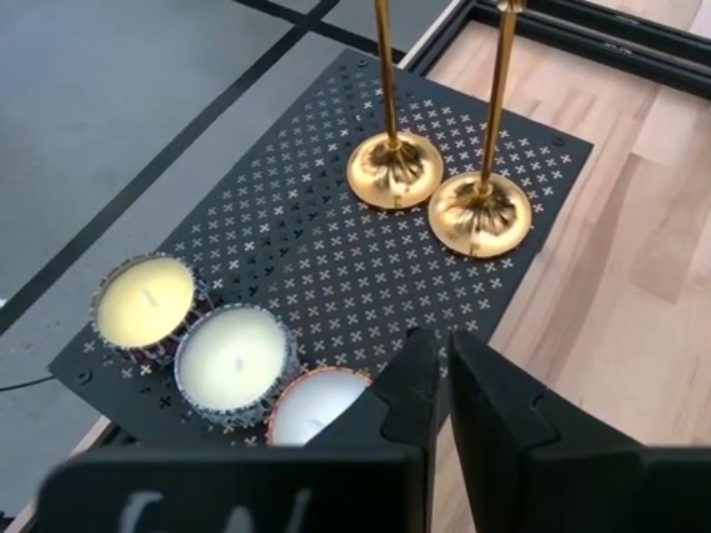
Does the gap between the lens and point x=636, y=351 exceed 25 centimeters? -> yes
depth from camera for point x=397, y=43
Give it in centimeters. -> about 183.8 centimeters
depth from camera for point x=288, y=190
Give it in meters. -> about 0.344 meters
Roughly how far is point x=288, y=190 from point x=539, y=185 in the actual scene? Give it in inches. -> about 6.9 inches
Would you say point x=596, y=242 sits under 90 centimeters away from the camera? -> yes
